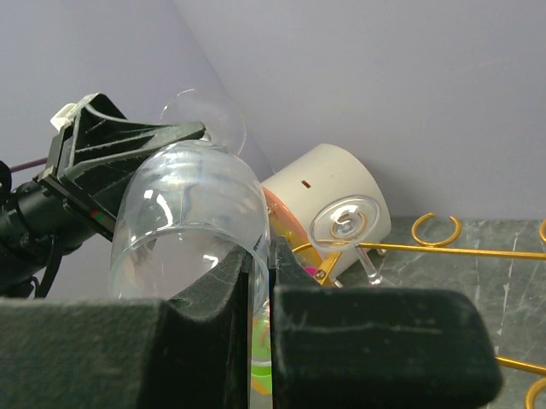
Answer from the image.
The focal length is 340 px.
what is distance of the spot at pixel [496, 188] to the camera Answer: Estimated at 618 millimetres.
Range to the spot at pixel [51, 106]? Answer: Roughly 554 millimetres.
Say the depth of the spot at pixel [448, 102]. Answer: Somewhere near 566 millimetres.
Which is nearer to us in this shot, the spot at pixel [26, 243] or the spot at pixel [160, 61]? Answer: The spot at pixel [26, 243] is nearer the lens.
